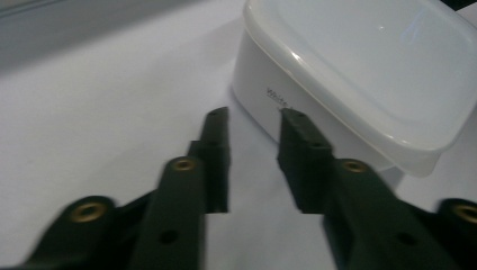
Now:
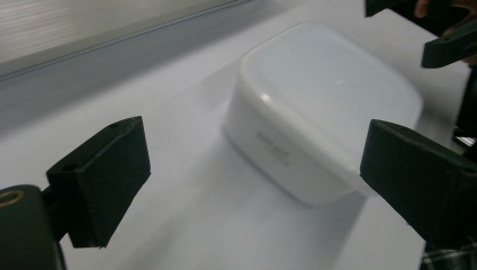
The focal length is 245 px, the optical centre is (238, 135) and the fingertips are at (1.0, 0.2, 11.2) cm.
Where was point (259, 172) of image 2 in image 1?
[269, 141]
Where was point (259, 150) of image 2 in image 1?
[270, 114]
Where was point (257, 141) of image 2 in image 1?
[266, 100]
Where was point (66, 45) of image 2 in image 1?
out of view
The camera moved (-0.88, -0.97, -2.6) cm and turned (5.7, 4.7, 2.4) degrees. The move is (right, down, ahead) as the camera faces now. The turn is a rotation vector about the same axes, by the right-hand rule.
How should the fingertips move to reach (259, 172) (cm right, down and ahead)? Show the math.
Match in image 1: (269, 141)
Lens distortion: small
With the camera's turn undone = (269, 141) rotated by (-5.7, -4.7, -2.4) degrees = (250, 165)
Disparity in x = 250 - 259 = -9 px, too small to triangulate
Depth by eye ≈ 18.5 cm
Right of the camera = (x - centre x) · depth / focal length = (259 - 238) · 18.5 / 245 = 1.6 cm
Down from the camera = (y - centre y) · depth / focal length = (172 - 135) · 18.5 / 245 = 2.8 cm
From the fingertips = (right, down, depth) - fingertips = (1.6, 2.8, 18.5) - (1.0, 0.2, 11.2) = (0.6, 2.6, 7.3) cm
If I closed now, would that point be between the fingertips? no
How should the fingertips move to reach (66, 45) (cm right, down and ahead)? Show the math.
Match in image 1: out of view, so can't triangulate
Depth by eye ≈ 18.5 cm
Right of the camera ≈ -13.1 cm
Down from the camera ≈ -6.9 cm
From the fingertips = (right, down, depth) - fingertips = (-13.1, -6.9, 18.5) - (1.0, 0.2, 11.2) = (-14.1, -7.1, 7.3) cm
If I closed now, would that point be between the fingertips? no
